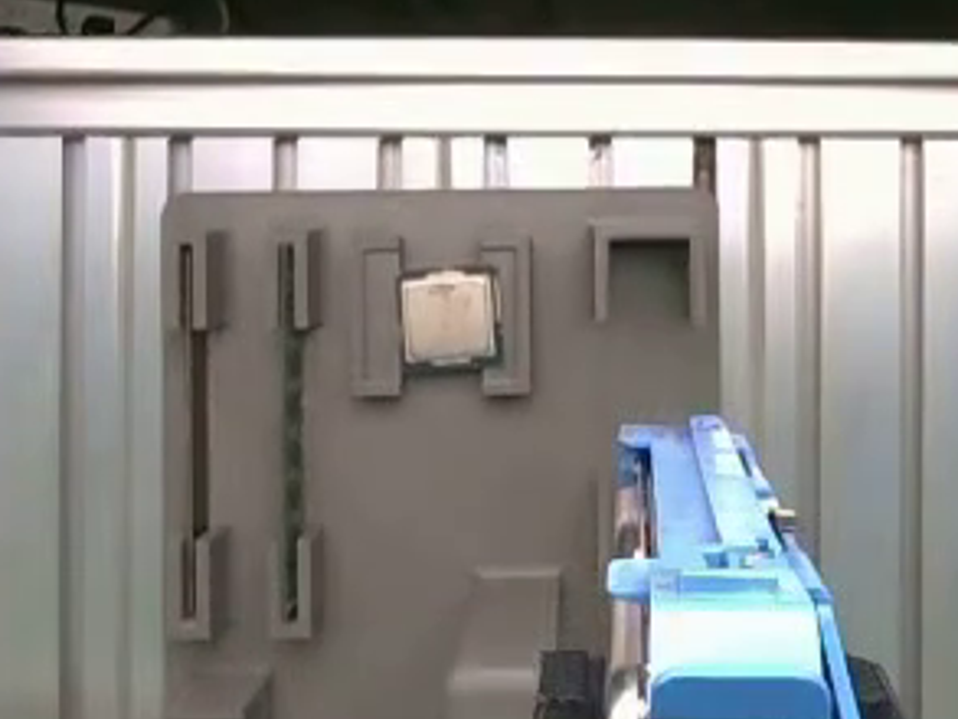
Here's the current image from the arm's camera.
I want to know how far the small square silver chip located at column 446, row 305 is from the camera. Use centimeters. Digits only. 46.9
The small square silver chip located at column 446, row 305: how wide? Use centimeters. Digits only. 3.4
